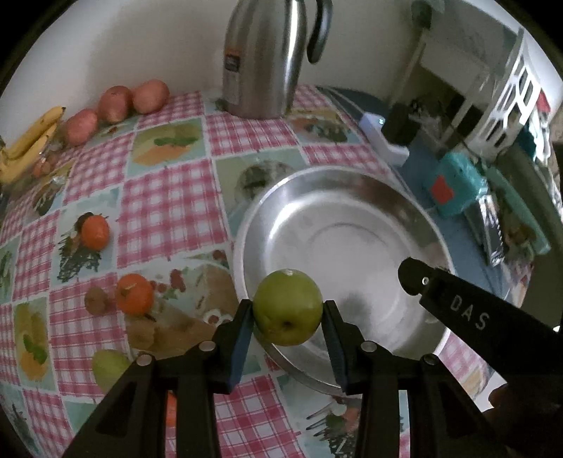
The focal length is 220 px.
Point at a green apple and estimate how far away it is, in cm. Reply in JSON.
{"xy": [288, 307], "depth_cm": 10.0}
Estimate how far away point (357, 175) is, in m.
0.233
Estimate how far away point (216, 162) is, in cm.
24.5
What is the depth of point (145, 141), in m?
0.247
